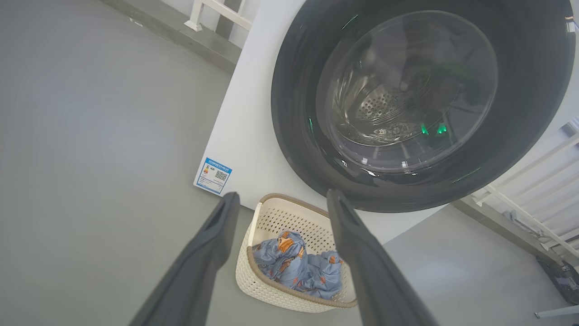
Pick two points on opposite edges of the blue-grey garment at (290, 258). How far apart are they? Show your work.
Actual size ~ 19.5 cm
Edge pixels: (259, 244), (340, 282)
Size in pixels = sqrt((340 - 259)**2 + (282 - 244)**2) = 89 px
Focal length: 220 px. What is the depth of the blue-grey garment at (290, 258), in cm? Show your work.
Distance = focal length * actual size / size in pixels = 220 * 19.5 / 89 = 48.2 cm
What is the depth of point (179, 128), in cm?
70.3
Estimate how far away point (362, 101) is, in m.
0.439
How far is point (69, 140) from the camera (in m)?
0.498
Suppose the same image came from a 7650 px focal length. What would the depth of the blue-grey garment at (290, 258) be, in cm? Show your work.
Distance = focal length * actual size / size in pixels = 7650 * 19.5 / 89 = 1676.1 cm
